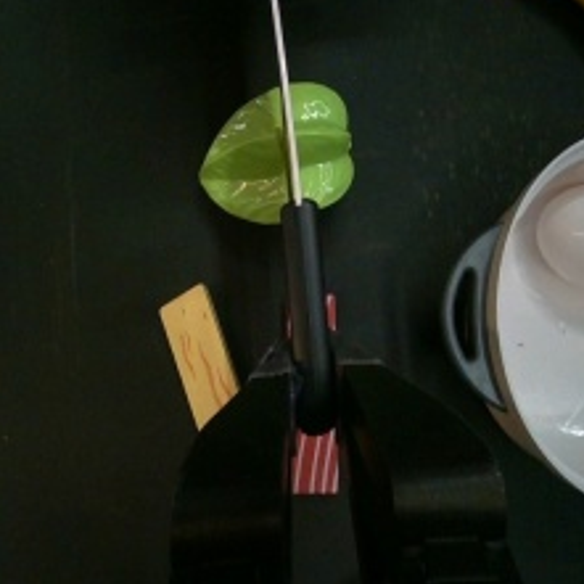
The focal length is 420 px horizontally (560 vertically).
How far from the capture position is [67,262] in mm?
240

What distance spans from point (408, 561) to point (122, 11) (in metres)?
0.280

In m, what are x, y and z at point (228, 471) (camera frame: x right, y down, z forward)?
(-0.011, 0.024, 0.074)

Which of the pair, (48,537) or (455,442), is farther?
(48,537)

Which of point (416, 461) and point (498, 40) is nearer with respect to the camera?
point (416, 461)

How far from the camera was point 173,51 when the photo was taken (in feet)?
0.834

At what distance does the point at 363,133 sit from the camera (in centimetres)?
24.6

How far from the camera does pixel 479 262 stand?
7.22 inches

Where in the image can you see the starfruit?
[278,151]

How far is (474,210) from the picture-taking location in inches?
9.39

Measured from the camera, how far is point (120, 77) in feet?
0.830

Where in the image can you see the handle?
[302, 268]

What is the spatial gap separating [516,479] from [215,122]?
0.748 feet

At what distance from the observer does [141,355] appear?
0.233 metres

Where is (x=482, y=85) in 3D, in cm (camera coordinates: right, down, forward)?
(11.3, -9.2, 24.7)

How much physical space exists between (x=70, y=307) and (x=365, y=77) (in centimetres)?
20.0

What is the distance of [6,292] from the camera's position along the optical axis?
239 mm

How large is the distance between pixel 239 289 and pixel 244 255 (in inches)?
0.60

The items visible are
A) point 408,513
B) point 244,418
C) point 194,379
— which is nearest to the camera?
point 408,513
